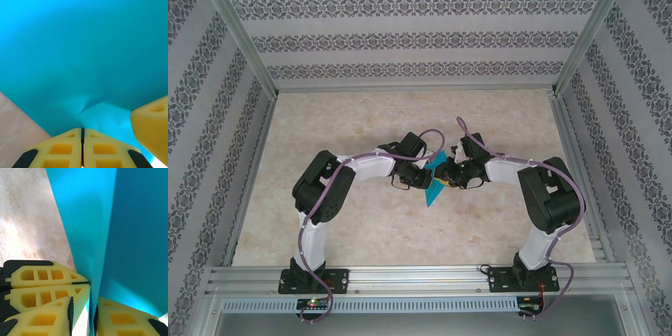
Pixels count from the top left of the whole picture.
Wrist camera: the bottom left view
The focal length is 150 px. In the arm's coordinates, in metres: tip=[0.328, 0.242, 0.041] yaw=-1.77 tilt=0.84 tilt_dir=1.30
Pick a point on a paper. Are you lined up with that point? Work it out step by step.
Paper: pixel (149, 231)
Where the gripper would land if lowered vertically: (108, 286)
Gap right in the picture ~ 0.020 m
Gap up in the picture ~ 0.046 m
Picture right, in the arm's axes = (cos(yaw), sin(yaw)) = (cos(-1.77), sin(-1.77)) = (-0.198, -0.980)
Picture up, in the arm's axes = (-sin(yaw), cos(yaw)) = (0.980, -0.198)
Move = gap right * picture right + gap up * picture up = 0.020 * (-0.198, -0.980) + 0.046 * (0.980, -0.198) = (0.041, -0.029) m
Goal = tip + move = (0.328, 0.242) + (0.041, -0.029) = (0.369, 0.213) m
Length of the move = sqrt(0.041**2 + (-0.029)**2) = 0.050 m
Lined up (within 0.02 m)? 0.050 >= 0.02, so no
